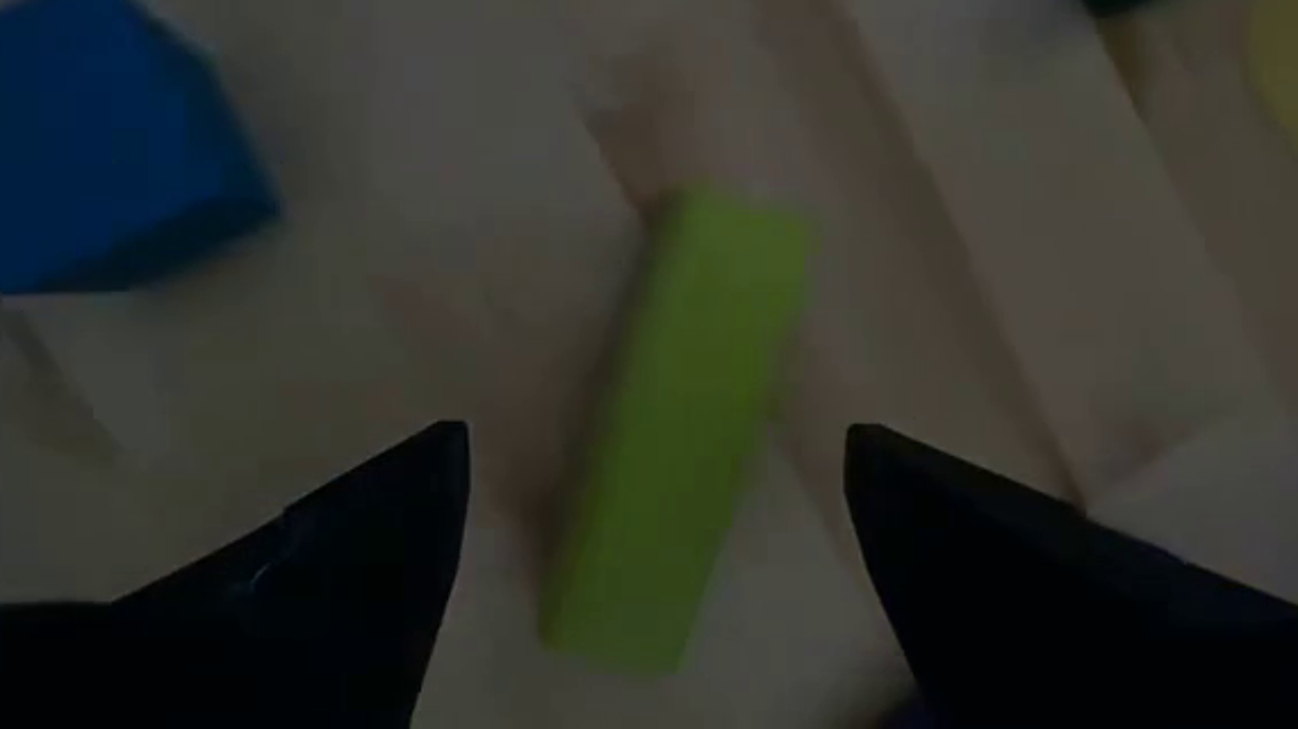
In this photo, of the blue cube and the light green bar, the one closer to the camera is the blue cube.
The estimated distance from the light green bar located at (679, 422) to the blue cube located at (74, 126) is 9.0 centimetres.
The span of the light green bar from edge to edge is 2.6 centimetres.
Tip to tip, the light green bar measures about 7.8 centimetres.
